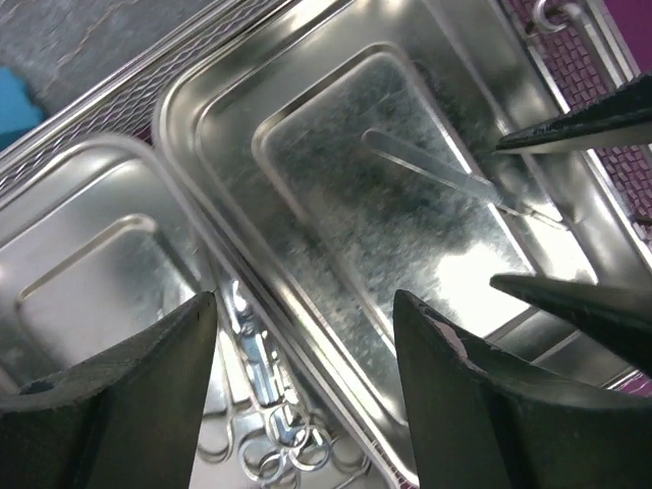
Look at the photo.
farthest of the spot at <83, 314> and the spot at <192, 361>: The spot at <83, 314>.
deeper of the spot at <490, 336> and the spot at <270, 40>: The spot at <490, 336>.
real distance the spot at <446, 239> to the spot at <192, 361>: 17.2 centimeters.
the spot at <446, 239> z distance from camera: 24.9 centimeters.
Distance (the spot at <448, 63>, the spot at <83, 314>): 24.1 centimeters.
